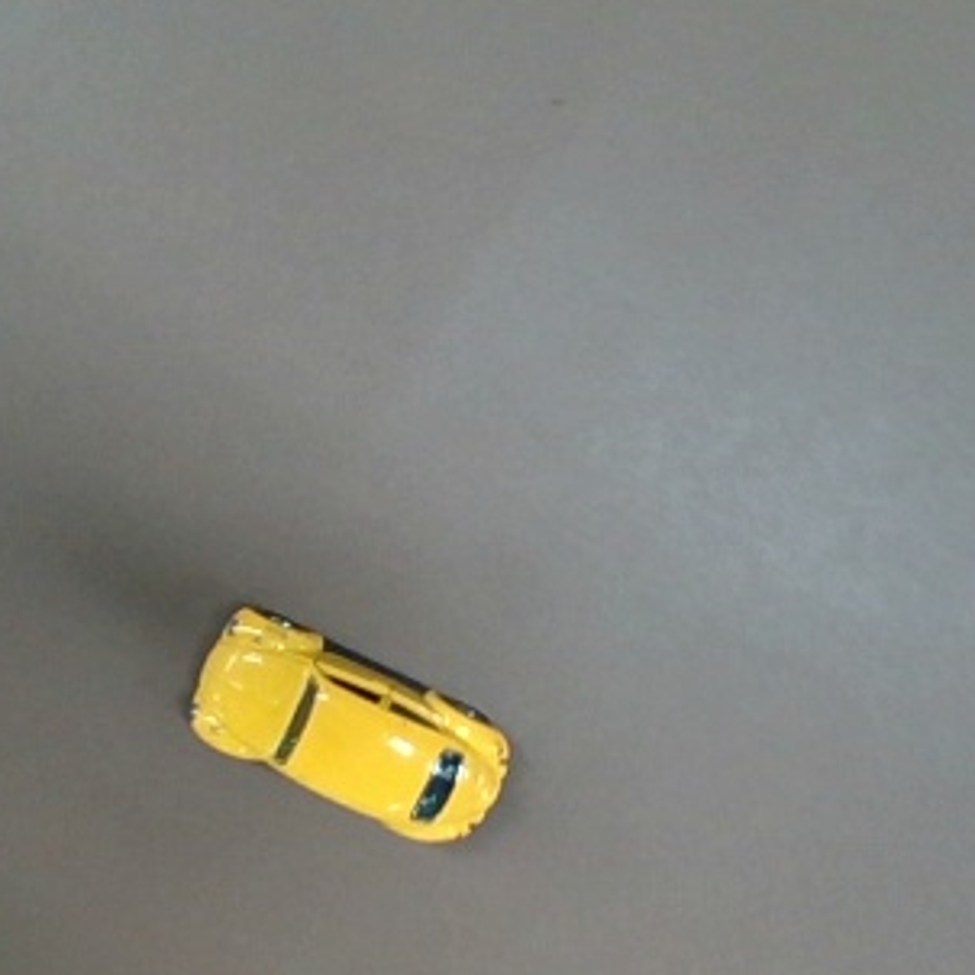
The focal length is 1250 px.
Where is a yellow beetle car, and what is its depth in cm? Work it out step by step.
Pixel: (379, 744)
Endpoints: (205, 662), (495, 796)
Apparent size = sqrt((495 - 205)^2 + (796 - 662)^2) = 319 px
Physical size: about 10.2 cm
Distance from the camera = focal length * physical size / apparent size = 1250 * 10.2 / 319 = 40.0 cm
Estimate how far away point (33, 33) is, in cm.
39.9
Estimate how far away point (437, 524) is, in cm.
42.0
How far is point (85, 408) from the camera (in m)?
0.416
